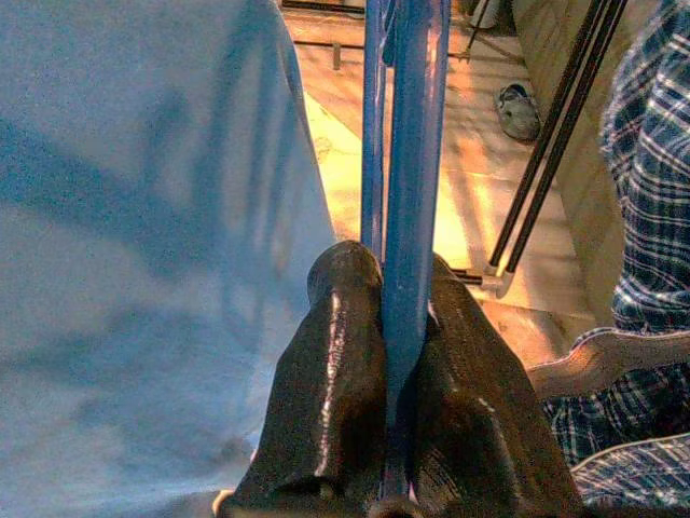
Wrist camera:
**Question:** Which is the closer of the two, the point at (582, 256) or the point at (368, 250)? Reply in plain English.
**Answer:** The point at (368, 250).

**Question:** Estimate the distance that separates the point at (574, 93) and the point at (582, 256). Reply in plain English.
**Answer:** Around 375 millimetres, point to point.

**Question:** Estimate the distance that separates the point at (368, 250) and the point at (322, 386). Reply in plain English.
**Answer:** Best guess: 34 millimetres.

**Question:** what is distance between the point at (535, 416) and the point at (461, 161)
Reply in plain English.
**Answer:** About 963 millimetres, straight-line.

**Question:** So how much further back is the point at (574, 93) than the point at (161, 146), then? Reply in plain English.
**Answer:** About 417 millimetres further away.

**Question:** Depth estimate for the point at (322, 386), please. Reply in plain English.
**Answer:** I'd estimate 57 millimetres.

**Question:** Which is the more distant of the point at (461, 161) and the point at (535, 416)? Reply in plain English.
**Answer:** The point at (461, 161) is farther.

